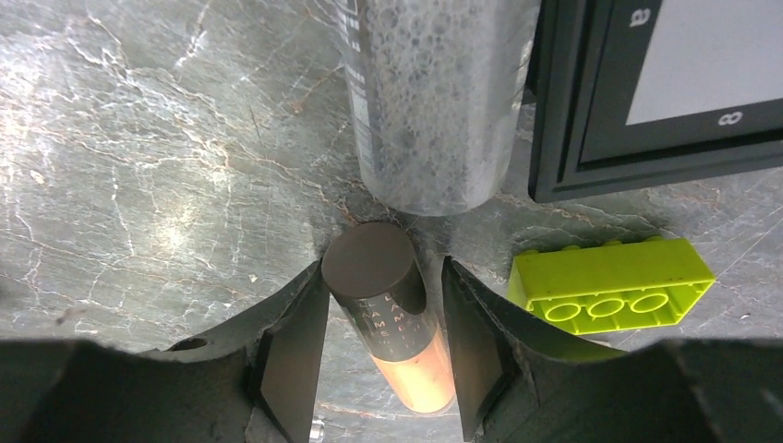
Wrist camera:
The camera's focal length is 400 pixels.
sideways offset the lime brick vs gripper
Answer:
7.7 cm right
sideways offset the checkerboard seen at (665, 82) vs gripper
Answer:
4.5 cm right
